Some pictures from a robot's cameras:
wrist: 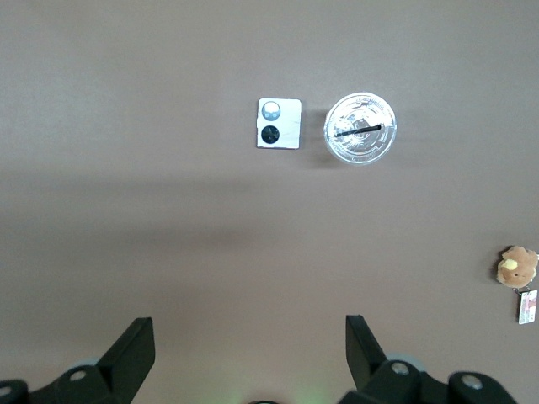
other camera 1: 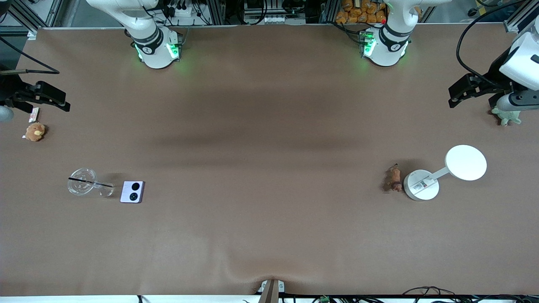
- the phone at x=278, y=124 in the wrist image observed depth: 573 millimeters
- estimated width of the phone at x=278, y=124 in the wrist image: 78 millimeters
